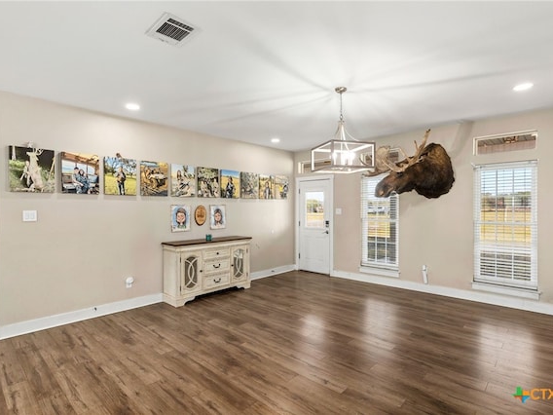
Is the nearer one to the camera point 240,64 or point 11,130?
point 240,64

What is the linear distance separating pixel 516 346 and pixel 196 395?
3.20m

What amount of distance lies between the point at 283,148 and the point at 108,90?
3866 mm

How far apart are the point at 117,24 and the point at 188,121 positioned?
96.3 inches

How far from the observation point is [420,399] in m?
2.30

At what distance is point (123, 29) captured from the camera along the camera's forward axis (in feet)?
7.52

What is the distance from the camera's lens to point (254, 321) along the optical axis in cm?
390

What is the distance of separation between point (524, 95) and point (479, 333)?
282 cm

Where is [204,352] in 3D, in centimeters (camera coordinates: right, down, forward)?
(-71, 145, 310)

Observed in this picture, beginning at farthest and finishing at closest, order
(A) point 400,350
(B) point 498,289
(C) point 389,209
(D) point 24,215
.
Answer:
1. (C) point 389,209
2. (B) point 498,289
3. (D) point 24,215
4. (A) point 400,350

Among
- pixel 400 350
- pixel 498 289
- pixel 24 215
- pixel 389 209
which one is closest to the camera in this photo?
pixel 400 350

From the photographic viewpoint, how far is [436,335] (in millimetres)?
3411

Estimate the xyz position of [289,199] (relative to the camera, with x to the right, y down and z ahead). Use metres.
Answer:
(0.31, -0.19, 7.07)

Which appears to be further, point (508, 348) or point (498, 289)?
point (498, 289)

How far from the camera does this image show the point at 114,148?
4377 millimetres

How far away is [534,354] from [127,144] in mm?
5466

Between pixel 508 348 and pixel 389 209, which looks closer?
pixel 508 348

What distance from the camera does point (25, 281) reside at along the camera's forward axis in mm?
3669

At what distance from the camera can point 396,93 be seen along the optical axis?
3.47 m

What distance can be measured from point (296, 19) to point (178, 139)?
11.2 ft

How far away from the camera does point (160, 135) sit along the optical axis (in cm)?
486

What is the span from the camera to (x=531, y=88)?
3317 mm

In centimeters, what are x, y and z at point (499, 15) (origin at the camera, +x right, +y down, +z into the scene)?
(153, -131, 206)
